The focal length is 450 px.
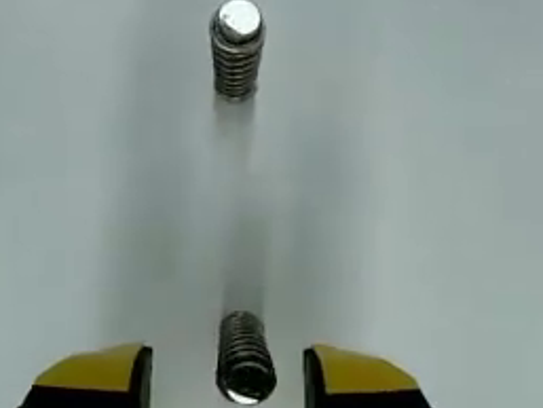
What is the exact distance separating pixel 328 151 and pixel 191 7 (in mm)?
81

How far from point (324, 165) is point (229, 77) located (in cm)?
5.3

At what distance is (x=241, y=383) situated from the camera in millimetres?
104

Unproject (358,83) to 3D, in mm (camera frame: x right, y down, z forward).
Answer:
(36, -48, 174)

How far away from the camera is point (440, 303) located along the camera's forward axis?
0.173 meters

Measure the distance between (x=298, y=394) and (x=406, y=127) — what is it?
0.114 m

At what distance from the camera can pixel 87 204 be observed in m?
0.162

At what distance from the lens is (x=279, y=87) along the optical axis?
171 mm

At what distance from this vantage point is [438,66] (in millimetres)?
178

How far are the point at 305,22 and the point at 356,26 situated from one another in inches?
0.86

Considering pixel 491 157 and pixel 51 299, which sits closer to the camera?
pixel 51 299

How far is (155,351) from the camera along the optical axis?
0.161m

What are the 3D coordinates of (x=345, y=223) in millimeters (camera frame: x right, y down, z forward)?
(29, 8, 171)

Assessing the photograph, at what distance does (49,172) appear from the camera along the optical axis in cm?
16.0

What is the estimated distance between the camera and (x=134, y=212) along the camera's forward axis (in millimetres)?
163

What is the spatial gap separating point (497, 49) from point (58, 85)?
19.7 centimetres

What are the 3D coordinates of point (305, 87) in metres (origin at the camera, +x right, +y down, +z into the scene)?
(0.014, -0.045, 0.172)

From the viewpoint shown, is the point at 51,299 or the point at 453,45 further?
the point at 453,45

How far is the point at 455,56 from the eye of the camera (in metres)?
0.180

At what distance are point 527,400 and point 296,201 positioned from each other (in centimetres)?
15.1
